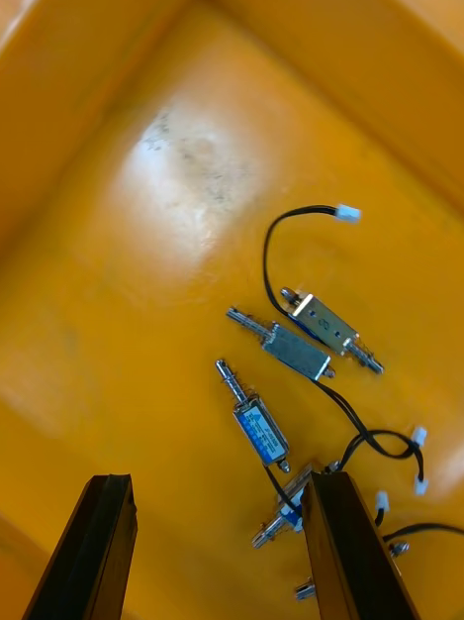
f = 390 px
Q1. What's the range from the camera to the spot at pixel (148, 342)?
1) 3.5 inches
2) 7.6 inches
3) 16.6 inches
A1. 2

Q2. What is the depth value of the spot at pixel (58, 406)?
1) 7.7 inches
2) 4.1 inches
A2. 1

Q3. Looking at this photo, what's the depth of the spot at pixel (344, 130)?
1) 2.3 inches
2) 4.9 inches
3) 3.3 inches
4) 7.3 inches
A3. 4

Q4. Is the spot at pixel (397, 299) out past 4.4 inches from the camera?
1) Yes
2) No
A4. 1

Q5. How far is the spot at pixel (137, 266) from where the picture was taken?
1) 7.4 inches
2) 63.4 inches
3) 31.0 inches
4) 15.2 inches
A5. 1

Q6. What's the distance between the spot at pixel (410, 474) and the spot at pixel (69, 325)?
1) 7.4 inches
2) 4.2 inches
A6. 1

